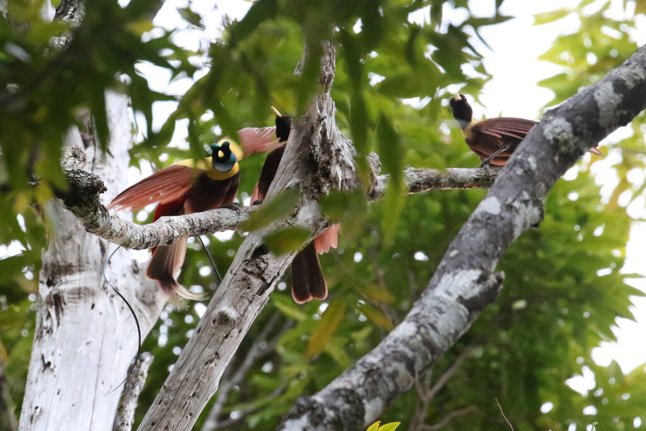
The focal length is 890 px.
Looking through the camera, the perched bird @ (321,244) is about 1.37 m away.
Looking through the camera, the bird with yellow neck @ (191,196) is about 1.43 m away.
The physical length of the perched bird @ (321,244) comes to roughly 0.30 m.
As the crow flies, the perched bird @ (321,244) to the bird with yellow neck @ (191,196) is 0.23 m.
